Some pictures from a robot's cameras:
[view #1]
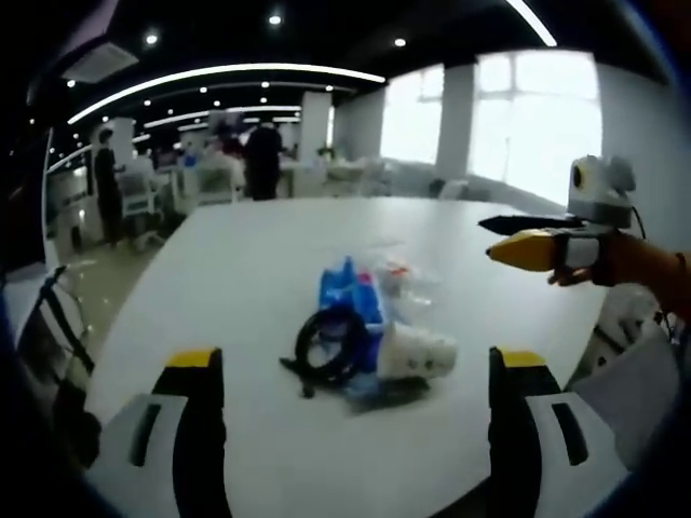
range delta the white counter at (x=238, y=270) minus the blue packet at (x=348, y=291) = 11.1 centimeters
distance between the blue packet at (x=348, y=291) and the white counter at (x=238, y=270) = 27.2 centimeters
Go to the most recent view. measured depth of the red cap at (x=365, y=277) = 41.2 centimeters
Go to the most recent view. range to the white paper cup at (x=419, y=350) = 22.3 centimeters
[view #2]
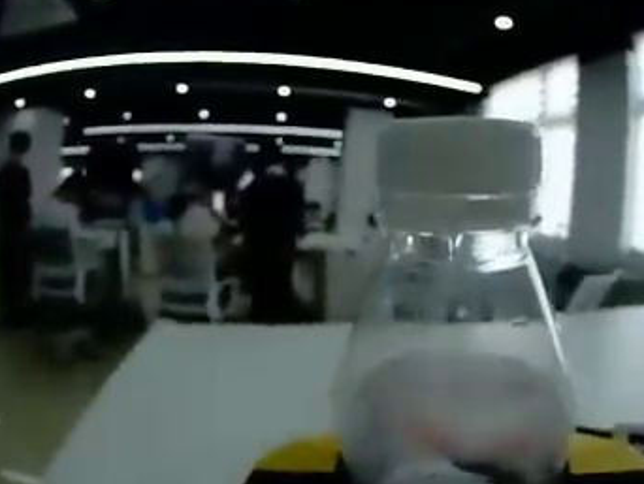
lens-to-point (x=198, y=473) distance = 47.8 centimeters
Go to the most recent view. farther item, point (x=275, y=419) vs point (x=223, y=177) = point (x=223, y=177)
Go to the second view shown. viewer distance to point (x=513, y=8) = 280.4 centimeters
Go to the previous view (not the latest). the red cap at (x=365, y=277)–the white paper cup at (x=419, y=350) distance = 20.4 centimeters
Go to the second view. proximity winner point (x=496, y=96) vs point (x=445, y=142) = point (x=445, y=142)
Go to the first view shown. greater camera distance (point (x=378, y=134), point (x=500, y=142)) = point (x=378, y=134)
